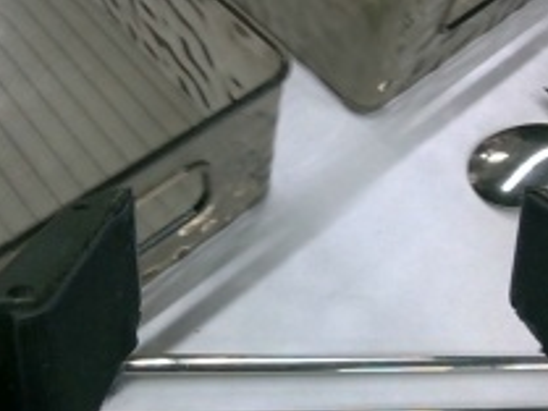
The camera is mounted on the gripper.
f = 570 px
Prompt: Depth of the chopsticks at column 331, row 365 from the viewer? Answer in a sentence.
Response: From the viewpoint of this photo, the chopsticks at column 331, row 365 are 19.9 centimetres away.

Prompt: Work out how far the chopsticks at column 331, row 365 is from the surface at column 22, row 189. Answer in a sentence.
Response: The distance from the chopsticks at column 331, row 365 to the surface at column 22, row 189 is 13.5 centimetres.

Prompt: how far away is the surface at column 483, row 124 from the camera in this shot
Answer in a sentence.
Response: In camera coordinates, the surface at column 483, row 124 has a depth of 24.9 centimetres.

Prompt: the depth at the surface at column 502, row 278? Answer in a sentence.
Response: The depth of the surface at column 502, row 278 is 21.6 centimetres.

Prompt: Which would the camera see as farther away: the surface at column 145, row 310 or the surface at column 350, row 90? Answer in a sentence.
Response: Of the surface at column 145, row 310 and the surface at column 350, row 90, the camera is farther from the surface at column 350, row 90.

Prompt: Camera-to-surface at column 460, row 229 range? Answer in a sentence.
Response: The range from the camera to the surface at column 460, row 229 is 22.5 centimetres.

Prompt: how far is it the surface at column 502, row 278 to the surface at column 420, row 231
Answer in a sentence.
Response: The direct distance between the surface at column 502, row 278 and the surface at column 420, row 231 works out to 3.5 centimetres.

